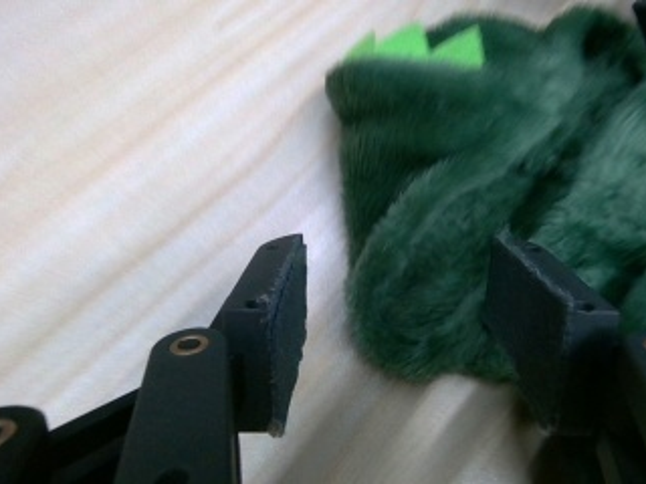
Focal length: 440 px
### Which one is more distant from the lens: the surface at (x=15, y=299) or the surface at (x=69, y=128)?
The surface at (x=69, y=128)

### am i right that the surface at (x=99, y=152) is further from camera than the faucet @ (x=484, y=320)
This photo doesn't show any faucet.

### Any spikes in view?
Yes

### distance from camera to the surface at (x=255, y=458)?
Around 11.2 centimeters

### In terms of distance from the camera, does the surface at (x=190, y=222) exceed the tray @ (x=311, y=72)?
I can't find the tray in this picture.

